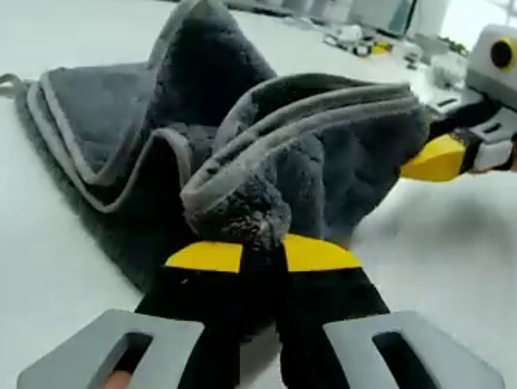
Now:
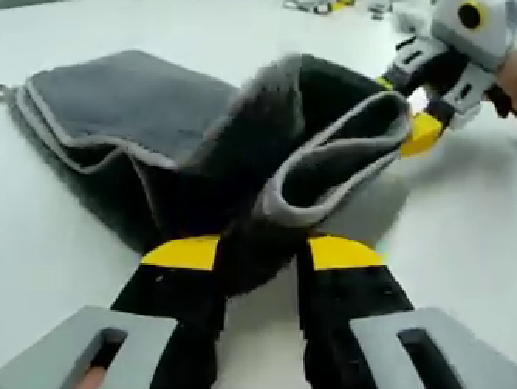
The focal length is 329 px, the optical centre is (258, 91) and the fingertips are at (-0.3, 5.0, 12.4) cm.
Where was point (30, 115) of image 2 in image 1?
[40, 117]
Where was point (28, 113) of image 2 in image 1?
[38, 115]
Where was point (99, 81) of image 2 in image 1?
[123, 90]
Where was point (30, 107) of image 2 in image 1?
[41, 108]
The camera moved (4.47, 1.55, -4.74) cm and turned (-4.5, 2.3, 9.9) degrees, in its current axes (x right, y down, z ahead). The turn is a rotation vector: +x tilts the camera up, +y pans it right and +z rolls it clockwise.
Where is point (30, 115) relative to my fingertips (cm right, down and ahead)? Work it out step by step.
Same point in image 1: (40, 117)
Lens distortion: too large to triangulate
Depth ≈ 22.6 cm
Right of the camera ≈ -19.0 cm
Down from the camera ≈ 2.0 cm
From the fingertips = (right, down, depth) - fingertips = (-19.0, 2.0, 22.6) - (-0.3, 5.0, 12.4) = (-18.7, -3.0, 10.2) cm
If I closed now, would that point be between the fingertips? no
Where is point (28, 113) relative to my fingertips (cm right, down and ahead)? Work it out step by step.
Same point in image 1: (38, 115)
Lens distortion: too large to triangulate
Depth ≈ 22.7 cm
Right of the camera ≈ -19.3 cm
Down from the camera ≈ 1.9 cm
From the fingertips = (right, down, depth) - fingertips = (-19.3, 1.9, 22.7) - (-0.3, 5.0, 12.4) = (-19.0, -3.1, 10.3) cm
If I closed now, would that point be between the fingertips? no
